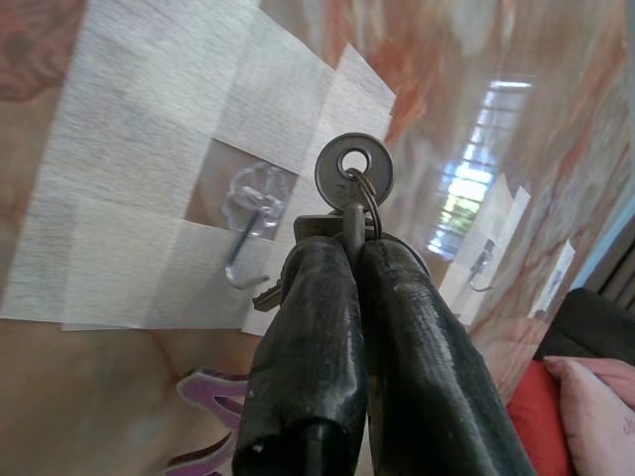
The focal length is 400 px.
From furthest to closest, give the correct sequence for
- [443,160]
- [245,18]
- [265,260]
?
[443,160] → [265,260] → [245,18]

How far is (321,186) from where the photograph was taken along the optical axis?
0.13 meters

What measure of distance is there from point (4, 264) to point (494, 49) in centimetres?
19.8

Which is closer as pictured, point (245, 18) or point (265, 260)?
point (245, 18)

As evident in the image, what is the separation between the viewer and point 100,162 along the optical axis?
9.0cm

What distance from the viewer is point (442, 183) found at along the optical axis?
0.645ft

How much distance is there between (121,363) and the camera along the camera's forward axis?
0.372 ft

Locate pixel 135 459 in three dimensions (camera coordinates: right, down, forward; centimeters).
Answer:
(-6.0, 7.4, 13.1)

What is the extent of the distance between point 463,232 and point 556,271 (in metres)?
0.30

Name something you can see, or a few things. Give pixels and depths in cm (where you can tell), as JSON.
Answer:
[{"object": "clear hook", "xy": [248, 220]}, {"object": "key", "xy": [353, 177], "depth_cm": 12.6}]

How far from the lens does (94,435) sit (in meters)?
0.12

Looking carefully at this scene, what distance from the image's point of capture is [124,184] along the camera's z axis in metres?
0.10

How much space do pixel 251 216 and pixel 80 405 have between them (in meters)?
0.07

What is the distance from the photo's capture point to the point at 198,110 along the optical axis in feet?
0.33

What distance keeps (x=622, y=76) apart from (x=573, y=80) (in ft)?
0.41

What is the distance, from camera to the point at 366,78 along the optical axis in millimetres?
134

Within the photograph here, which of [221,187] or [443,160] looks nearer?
[221,187]

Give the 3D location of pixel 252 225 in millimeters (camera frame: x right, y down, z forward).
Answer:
(-20, -3, 126)
